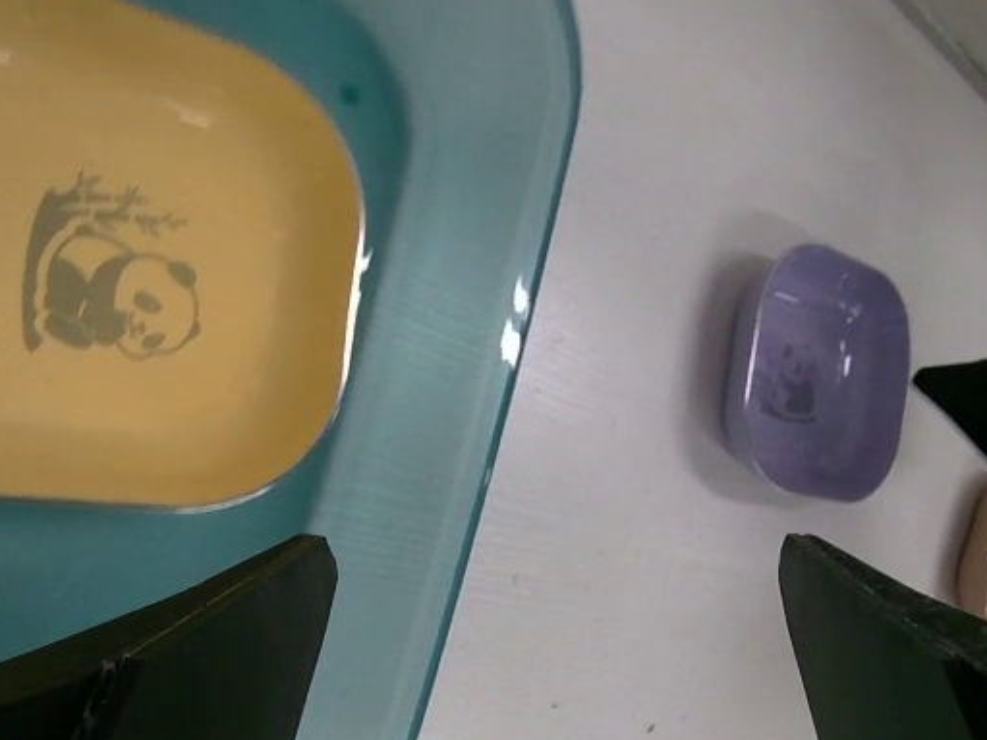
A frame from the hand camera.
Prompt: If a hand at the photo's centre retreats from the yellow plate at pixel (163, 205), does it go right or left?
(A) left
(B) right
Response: B

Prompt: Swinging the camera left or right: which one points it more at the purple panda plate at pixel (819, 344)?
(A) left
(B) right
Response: B

